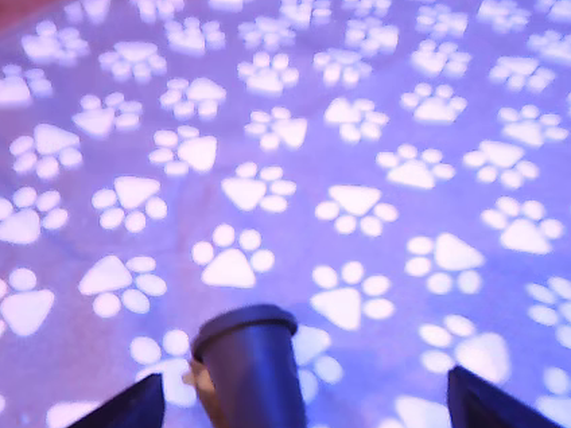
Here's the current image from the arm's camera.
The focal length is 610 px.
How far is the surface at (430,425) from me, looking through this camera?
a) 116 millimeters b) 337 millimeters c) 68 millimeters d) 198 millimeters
d
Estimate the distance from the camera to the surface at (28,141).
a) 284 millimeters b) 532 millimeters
a
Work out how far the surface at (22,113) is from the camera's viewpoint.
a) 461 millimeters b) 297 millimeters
b
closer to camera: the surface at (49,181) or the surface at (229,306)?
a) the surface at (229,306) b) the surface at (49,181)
a
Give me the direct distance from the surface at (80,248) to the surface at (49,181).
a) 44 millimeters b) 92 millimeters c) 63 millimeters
a
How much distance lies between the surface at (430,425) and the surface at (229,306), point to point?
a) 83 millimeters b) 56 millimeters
a
